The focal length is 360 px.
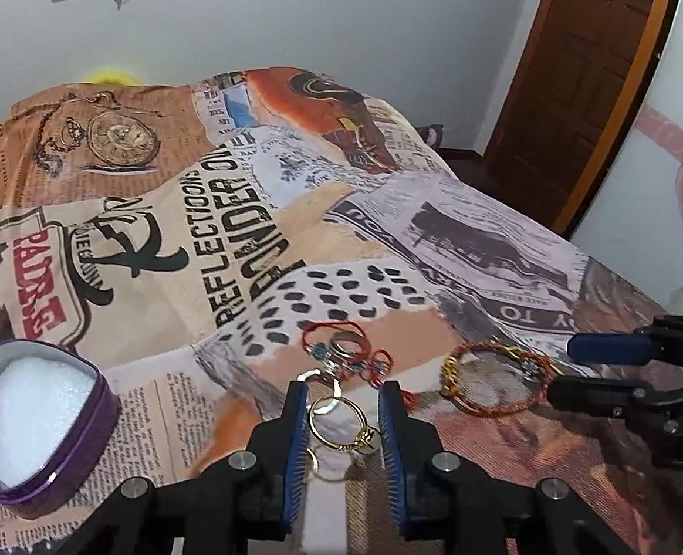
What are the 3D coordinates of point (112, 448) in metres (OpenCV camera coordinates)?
(-0.127, 0.091, 0.152)

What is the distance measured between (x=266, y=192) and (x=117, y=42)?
1.203 metres

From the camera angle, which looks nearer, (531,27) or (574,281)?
(574,281)

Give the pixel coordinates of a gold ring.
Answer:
(342,427)

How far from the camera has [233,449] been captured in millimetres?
136

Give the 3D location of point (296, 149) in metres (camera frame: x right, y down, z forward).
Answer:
(-0.055, -0.159, 0.424)

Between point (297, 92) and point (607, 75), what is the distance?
1.619m

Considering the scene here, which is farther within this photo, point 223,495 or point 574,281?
point 574,281

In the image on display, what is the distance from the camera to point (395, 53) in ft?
4.842

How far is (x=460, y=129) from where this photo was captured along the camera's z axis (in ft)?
6.655

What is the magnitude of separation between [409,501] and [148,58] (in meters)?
1.478

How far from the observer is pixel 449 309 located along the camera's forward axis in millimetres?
221

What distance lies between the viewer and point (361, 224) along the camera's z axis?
26.9 cm

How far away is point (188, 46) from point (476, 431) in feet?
4.795

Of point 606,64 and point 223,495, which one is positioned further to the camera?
point 606,64

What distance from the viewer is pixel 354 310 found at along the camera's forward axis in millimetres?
208

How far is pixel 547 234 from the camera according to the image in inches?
14.76

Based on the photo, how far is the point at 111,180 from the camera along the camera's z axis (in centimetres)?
42.2
